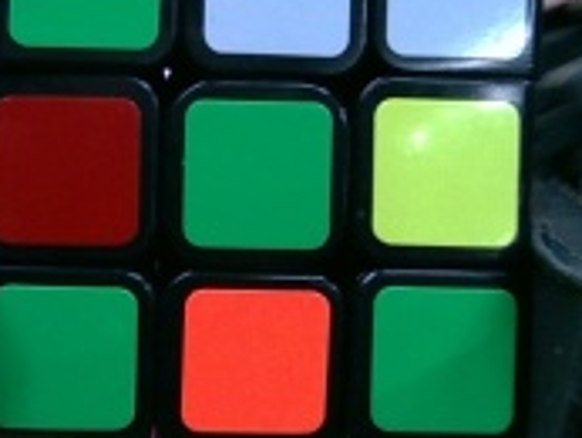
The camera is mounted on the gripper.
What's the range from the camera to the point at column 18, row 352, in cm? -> about 7.9 cm
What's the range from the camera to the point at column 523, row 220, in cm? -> about 8.8 cm
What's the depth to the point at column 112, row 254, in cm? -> about 8.0 cm
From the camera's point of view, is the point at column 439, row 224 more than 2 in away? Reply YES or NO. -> YES
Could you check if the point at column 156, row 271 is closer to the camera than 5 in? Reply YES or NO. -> YES
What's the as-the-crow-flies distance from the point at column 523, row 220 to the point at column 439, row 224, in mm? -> about 10 mm
